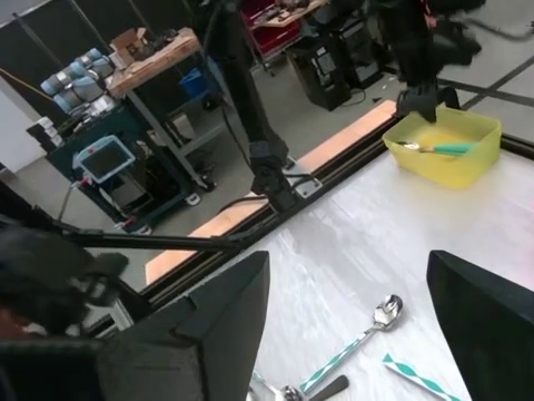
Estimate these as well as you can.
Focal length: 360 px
A caption banner slides in from one edge of the photo. From which edge, bottom or top, must it come to cover the spoon @ (389, 310) before the teal handle @ (315, 379)?
top
If the gripper needs to reach the spoon @ (389, 310), does it go left or right from the camera's viewpoint?
right
